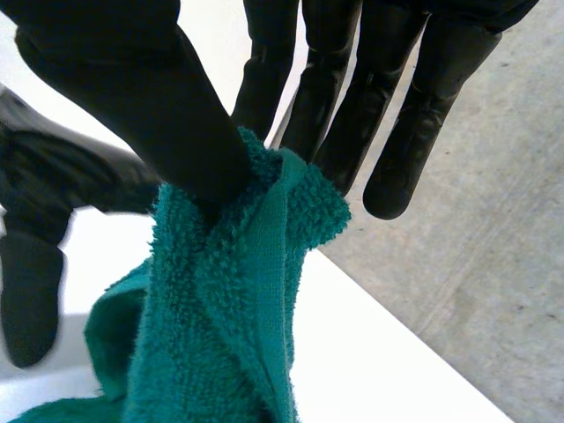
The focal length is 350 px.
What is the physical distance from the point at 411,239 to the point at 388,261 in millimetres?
66

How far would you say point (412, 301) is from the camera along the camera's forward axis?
657 millimetres

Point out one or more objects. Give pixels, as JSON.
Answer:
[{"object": "towel", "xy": [230, 327]}]

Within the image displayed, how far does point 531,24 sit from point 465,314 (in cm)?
49.8

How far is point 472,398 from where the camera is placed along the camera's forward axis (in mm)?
538

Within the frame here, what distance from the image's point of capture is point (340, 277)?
738mm

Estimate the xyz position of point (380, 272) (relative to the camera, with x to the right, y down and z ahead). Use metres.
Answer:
(0.207, 0.131, 0.709)

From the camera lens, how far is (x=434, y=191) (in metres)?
0.651

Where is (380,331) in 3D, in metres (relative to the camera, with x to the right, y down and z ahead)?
(0.177, 0.215, 0.603)

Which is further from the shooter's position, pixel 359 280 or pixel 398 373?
pixel 359 280

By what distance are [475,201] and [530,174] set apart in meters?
0.089

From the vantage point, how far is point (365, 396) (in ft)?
1.464

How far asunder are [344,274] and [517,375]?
1.110ft

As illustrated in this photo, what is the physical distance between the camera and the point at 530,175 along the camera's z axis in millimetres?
550

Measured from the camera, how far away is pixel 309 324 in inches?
21.19

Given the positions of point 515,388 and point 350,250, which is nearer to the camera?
point 515,388

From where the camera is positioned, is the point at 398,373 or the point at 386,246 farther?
the point at 386,246

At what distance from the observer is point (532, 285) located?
0.534 metres
